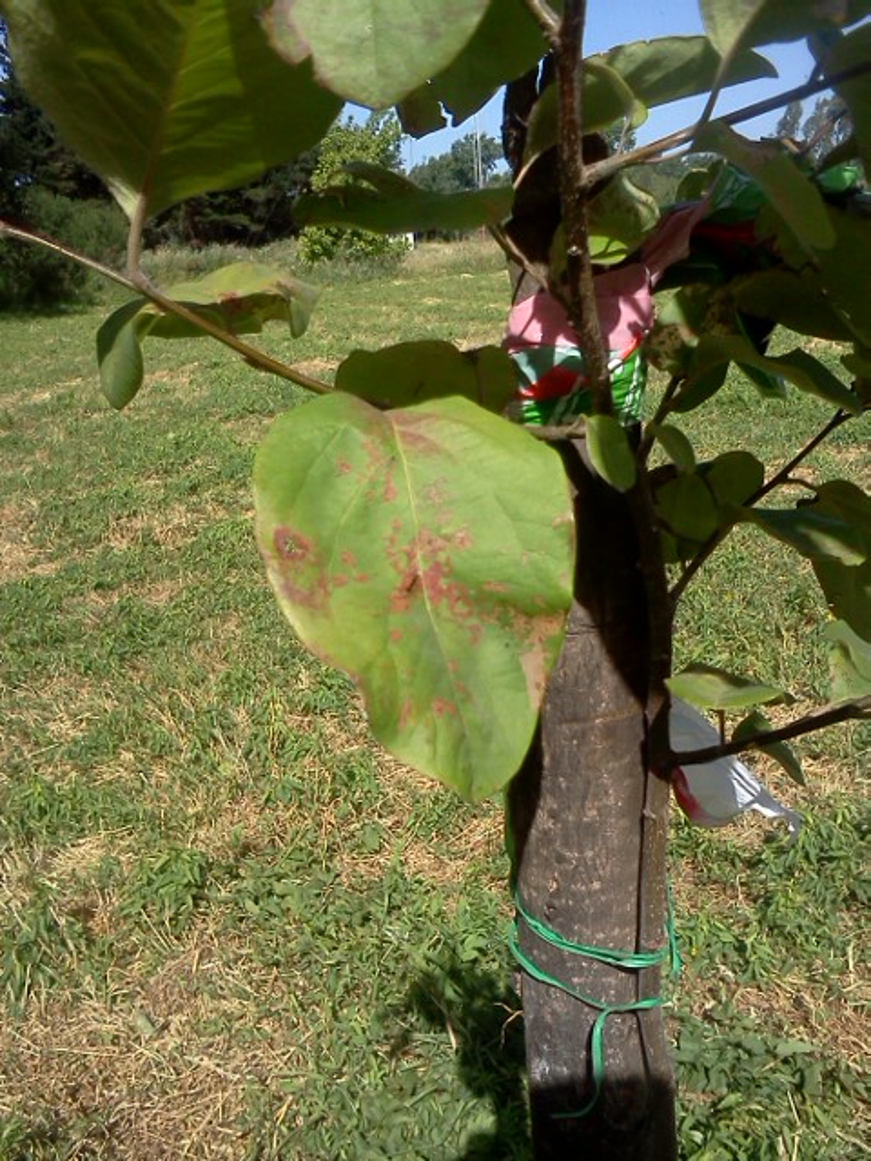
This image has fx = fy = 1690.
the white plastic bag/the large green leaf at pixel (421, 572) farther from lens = The white plastic bag
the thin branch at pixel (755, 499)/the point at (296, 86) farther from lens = The thin branch at pixel (755, 499)
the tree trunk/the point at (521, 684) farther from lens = The tree trunk
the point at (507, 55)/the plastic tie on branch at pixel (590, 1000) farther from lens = The plastic tie on branch at pixel (590, 1000)
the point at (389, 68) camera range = 13.4 in
